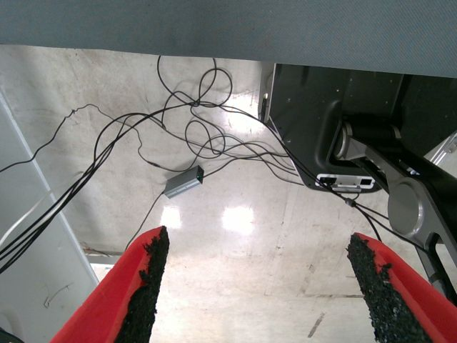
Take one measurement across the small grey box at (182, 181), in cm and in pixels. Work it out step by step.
True size ≈ 22.1 cm
Edges: (163, 191), (203, 172)
Size in pixels = √((203 - 163)² + (191 - 172)²) = 44 px
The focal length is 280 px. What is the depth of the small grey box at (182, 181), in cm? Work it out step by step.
Distance = focal length · true size / size in pixels = 280 · 22.1 / 44 = 140.6 cm
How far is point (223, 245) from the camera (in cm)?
183.7
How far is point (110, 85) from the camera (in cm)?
112.7
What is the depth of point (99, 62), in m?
1.070
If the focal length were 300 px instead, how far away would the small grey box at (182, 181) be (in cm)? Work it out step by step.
Distance = focal length · true size / size in pixels = 300 · 22.1 / 44 = 150.7 cm
